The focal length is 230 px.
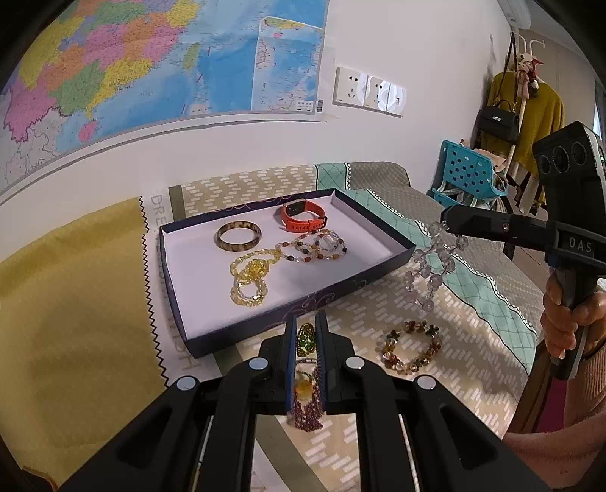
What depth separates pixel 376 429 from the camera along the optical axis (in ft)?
0.160

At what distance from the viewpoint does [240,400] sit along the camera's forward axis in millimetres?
61

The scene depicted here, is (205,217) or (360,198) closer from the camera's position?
(205,217)

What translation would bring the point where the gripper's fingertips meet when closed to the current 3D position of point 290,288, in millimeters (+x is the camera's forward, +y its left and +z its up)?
(123, 14, 5)

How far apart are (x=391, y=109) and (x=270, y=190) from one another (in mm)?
394

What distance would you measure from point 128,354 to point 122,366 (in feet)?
0.048

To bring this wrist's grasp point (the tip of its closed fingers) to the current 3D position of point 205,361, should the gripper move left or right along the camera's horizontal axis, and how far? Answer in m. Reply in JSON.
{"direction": "left", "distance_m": 0.086}

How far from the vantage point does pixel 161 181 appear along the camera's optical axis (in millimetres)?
317

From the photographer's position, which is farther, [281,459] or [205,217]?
[205,217]

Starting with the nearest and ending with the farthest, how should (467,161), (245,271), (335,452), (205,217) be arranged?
(335,452) → (245,271) → (205,217) → (467,161)

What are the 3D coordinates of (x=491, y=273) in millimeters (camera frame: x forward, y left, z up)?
(309, -330, -21)

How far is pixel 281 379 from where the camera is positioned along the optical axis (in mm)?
75

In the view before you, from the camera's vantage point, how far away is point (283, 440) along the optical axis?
136mm

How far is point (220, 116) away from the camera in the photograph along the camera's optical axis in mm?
311

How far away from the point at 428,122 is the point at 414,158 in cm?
14.2

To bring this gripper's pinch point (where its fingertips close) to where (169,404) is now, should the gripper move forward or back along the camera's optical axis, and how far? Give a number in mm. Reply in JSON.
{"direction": "back", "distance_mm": 76}

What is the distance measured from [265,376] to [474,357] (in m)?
0.250

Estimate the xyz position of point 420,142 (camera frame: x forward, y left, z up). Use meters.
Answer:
(0.631, -0.391, 0.399)

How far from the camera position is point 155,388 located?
0.480 ft

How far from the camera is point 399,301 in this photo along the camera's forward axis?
25.7cm

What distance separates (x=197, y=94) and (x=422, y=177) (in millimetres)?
795

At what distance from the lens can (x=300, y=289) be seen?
25.4cm

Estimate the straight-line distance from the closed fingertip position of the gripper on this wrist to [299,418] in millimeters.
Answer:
90

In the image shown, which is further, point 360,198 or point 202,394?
point 360,198

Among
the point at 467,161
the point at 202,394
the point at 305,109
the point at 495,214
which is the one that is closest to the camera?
the point at 202,394

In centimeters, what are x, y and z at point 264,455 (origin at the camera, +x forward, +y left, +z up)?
(12.5, 2.9, -14.2)

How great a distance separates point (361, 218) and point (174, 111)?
1.149 feet
